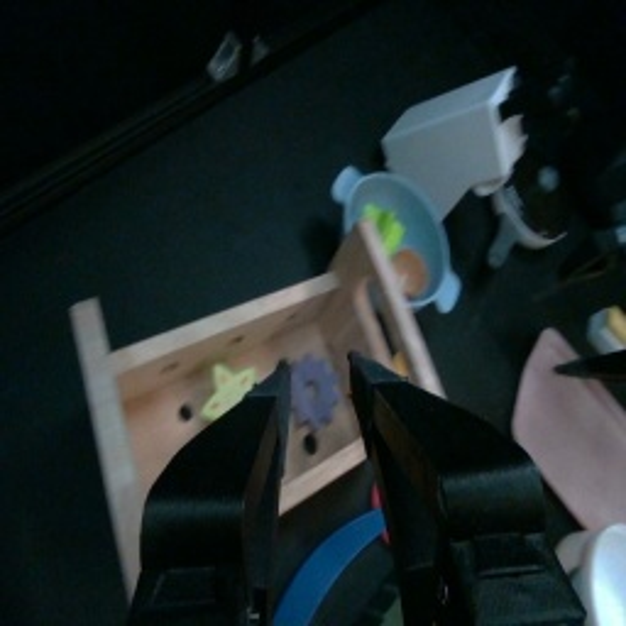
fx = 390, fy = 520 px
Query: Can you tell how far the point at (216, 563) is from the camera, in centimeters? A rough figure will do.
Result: Depth: 7 cm.
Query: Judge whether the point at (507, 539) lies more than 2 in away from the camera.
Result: yes
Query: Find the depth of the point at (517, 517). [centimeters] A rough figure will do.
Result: Estimated at 7 cm.
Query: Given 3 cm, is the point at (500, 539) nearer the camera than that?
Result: no
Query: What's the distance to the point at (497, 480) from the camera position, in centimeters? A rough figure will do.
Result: 7 cm or so.
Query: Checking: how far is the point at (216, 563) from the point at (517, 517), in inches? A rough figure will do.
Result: Best guess: 2 in.
